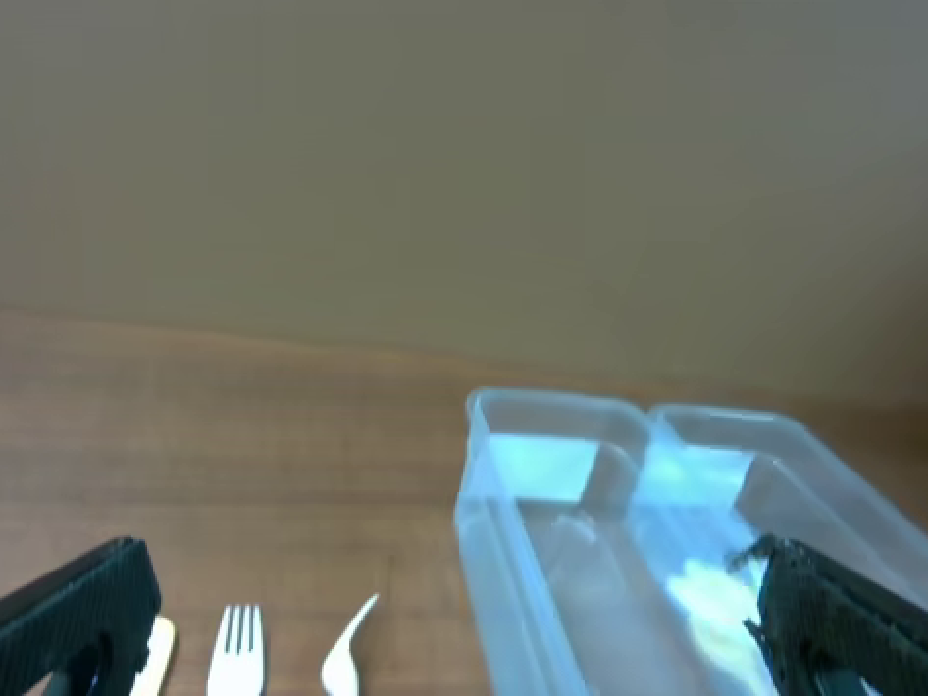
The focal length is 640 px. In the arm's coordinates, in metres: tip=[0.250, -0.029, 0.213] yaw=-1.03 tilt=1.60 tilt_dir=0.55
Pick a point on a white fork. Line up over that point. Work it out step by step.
White fork: at (236, 647)
Where the gripper would land: below the image
Offset right in the image ≈ -0.069 m
Offset up in the image ≈ 0.158 m
Image right, in the arm's axes = (cos(yaw), sin(yaw)) = (cos(-1.03), sin(-1.03)) = (0.515, -0.857)
Image up, in the arm's axes = (-sin(yaw), cos(yaw)) = (0.857, 0.515)
Move = offset right × image right + offset up × image up = -0.069 × (0.515, -0.857) + 0.158 × (0.857, 0.515) = (0.100, 0.141) m
Target = tip + move = (0.250, -0.029) + (0.100, 0.141) = (0.350, 0.112) m
Length of the move = √(0.100² + 0.141²) = 0.173 m
Lined up to begin with (within 0.02 m)? 0.173 ≥ 0.02, so no
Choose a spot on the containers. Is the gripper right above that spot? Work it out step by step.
Containers: at (618, 520)
Where the gripper would land: below the image
Offset right in the image ≈ 0.171 m
Offset up in the image ≈ 0.314 m
Image right, in the arm's axes = (cos(yaw), sin(yaw)) = (cos(-1.03), sin(-1.03)) = (0.515, -0.857)
Image up, in the arm's axes = (-sin(yaw), cos(yaw)) = (0.857, 0.515)
Move = offset right × image right + offset up × image up = 0.171 × (0.515, -0.857) + 0.314 × (0.857, 0.515) = (0.357, 0.015) m
Target = tip + move = (0.250, -0.029) + (0.357, 0.015) = (0.607, -0.014) m
Length of the move = √(0.357² + 0.015²) = 0.357 m
Lined up (within 0.02 m)? 0.357 ≥ 0.02, so no
